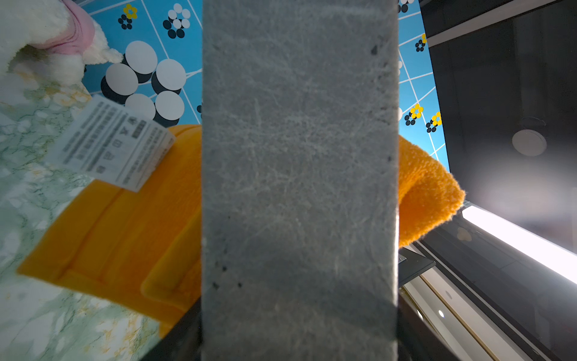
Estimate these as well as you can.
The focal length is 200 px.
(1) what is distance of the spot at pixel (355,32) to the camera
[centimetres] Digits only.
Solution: 6.8
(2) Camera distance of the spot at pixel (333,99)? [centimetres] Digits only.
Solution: 6.7
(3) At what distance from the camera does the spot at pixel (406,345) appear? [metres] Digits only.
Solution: 0.077
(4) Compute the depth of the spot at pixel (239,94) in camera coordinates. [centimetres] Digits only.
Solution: 6.6
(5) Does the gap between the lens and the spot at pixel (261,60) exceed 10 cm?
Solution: nope
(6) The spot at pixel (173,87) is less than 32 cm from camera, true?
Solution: nope
